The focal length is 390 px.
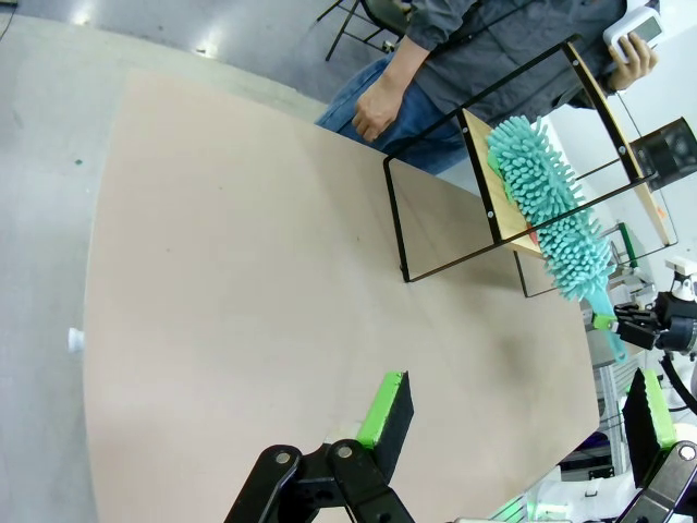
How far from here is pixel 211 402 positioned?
1.101 ft

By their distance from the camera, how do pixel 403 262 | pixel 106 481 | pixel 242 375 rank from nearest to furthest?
1. pixel 106 481
2. pixel 242 375
3. pixel 403 262

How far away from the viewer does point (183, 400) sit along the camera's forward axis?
31.4 centimetres

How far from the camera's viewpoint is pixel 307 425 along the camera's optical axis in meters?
0.406

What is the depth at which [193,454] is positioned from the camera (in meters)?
0.300

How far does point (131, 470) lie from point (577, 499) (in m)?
0.954

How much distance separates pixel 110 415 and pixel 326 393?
24.3cm

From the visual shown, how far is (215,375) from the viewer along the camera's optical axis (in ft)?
1.146

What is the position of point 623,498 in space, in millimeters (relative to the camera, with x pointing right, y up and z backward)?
(650, -528, -696)

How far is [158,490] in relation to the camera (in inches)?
10.30

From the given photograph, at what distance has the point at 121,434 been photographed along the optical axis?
25.9 centimetres

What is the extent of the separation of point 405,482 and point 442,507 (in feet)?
0.282

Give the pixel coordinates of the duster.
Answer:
[549,213]

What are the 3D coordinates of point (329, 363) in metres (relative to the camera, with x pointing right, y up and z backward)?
(-0.032, -0.097, -0.460)

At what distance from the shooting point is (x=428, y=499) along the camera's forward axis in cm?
46.5

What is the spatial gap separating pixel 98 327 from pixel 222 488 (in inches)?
7.00

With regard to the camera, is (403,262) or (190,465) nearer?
(190,465)

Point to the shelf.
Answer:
(489, 207)
